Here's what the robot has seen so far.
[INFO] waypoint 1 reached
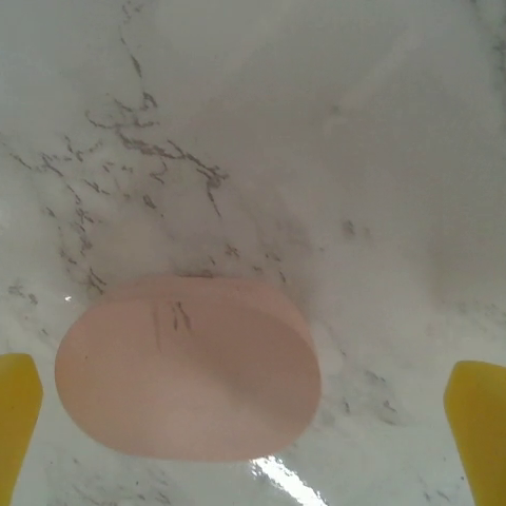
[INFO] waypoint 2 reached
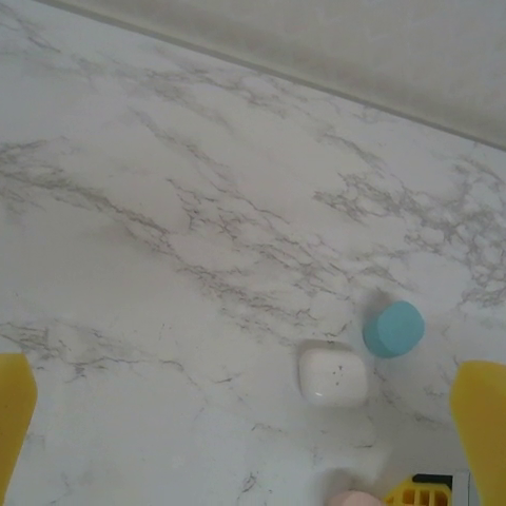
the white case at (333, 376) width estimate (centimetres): 5.6
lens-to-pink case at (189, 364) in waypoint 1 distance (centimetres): 9.1
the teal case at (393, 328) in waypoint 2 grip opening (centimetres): 4.2
